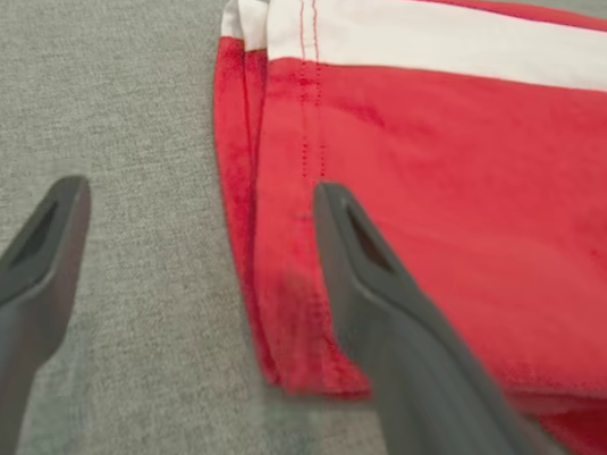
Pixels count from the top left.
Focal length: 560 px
### Find the depth of point (x=40, y=152).
Roughly 153 mm.

### How far away from the viewer does the garment located at (x=584, y=233) sit?
I'd say 160 mm.

### Depth of point (x=26, y=86) from the viewer?
That's 168 mm.

